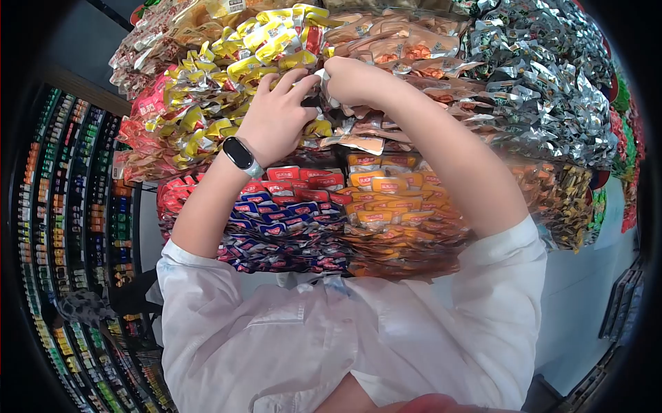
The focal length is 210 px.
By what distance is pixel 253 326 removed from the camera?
0.734ft

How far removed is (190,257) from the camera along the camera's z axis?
0.26 m

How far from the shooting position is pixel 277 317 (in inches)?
9.39

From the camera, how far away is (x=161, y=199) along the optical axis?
0.52 meters

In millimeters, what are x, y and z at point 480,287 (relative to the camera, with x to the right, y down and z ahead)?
(165, 85, 177)

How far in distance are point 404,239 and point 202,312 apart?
15.60 inches

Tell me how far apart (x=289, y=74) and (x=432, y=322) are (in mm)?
364

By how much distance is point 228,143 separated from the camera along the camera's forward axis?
21.4cm

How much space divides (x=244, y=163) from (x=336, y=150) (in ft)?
0.72

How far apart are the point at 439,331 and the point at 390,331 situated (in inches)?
2.22

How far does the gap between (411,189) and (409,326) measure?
27.7cm

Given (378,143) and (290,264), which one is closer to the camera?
(378,143)

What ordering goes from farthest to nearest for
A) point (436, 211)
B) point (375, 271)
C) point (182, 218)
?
point (375, 271), point (436, 211), point (182, 218)

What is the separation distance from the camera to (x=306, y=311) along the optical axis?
254 mm

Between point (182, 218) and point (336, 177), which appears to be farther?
point (336, 177)

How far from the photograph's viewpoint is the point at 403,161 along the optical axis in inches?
15.67

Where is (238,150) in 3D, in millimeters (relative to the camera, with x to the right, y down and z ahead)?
(-103, -67, 218)

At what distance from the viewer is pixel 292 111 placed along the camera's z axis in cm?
24.0

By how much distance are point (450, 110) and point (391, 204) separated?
0.21 meters

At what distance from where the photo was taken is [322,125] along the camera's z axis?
12.30 inches

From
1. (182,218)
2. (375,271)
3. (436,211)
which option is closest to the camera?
(182,218)

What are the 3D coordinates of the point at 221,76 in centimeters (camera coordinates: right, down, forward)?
(-19.0, -23.5, 28.3)
